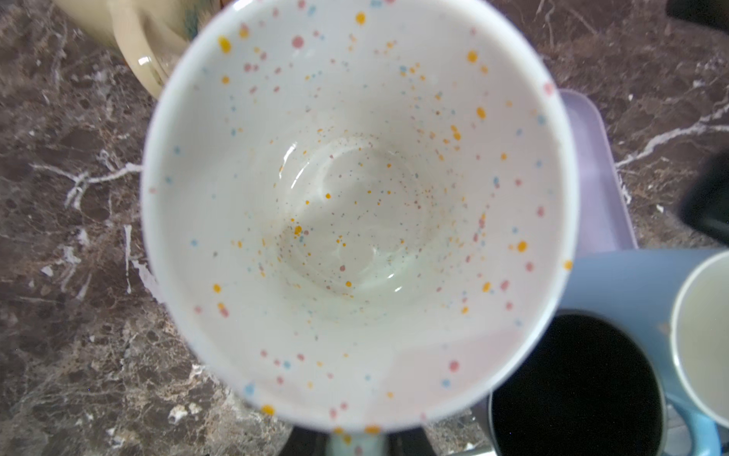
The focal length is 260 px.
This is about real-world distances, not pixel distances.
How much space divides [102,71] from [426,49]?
12.52 inches

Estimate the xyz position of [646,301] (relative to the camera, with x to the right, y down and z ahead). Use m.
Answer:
(0.152, 0.037, 0.145)

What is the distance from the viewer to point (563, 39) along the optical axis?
252mm

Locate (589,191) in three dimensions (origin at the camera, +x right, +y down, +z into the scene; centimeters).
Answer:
(20.3, -3.1, 24.0)

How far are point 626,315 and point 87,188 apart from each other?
16.19 inches

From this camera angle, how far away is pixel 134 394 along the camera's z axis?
8.44 inches

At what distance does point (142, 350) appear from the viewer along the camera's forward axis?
8.53 inches

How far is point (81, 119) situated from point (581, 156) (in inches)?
17.90

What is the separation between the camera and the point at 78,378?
0.213 meters

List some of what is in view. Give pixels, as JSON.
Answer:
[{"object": "white speckled cup", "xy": [356, 197]}]

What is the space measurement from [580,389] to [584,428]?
1.9cm

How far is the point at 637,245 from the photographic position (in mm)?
244

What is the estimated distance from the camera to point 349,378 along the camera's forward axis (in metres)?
0.063

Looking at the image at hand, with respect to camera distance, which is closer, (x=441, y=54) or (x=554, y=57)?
(x=441, y=54)

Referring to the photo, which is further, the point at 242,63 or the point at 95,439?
the point at 95,439

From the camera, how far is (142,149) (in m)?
0.226

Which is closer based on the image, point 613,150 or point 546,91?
point 546,91

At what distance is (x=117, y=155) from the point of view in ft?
0.736
